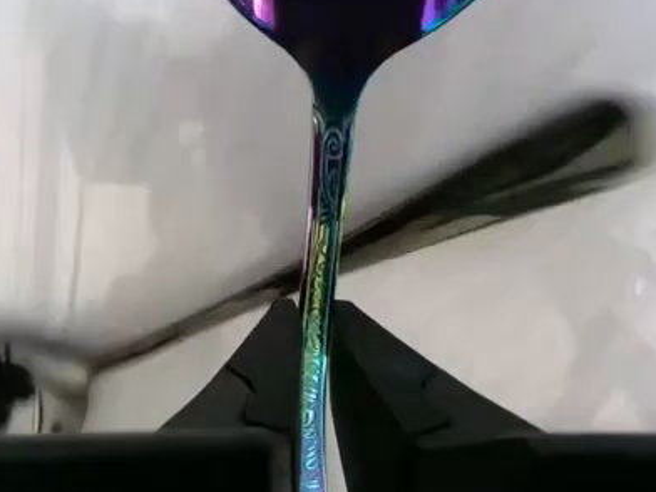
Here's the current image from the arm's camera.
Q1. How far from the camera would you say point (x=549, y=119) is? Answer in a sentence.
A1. Measured from the camera, point (x=549, y=119) is 0.139 m away.

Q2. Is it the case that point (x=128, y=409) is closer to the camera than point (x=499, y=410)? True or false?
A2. False

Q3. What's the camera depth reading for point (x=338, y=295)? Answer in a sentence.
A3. The distance between the camera and point (x=338, y=295) comes out to 0.155 m.

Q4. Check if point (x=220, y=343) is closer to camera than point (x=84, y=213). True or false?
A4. False

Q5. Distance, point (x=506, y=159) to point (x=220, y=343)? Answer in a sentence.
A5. The Euclidean distance from point (x=506, y=159) to point (x=220, y=343) measures 0.093 m.

